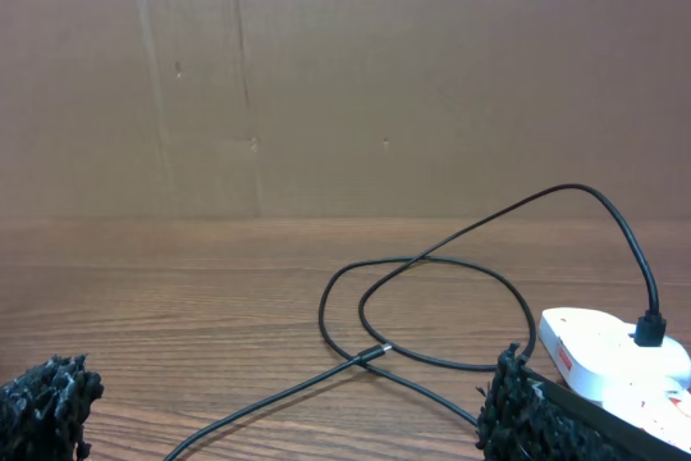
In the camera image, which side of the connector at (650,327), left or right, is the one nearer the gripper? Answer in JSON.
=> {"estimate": "left"}
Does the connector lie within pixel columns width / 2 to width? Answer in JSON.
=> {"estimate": "yes"}
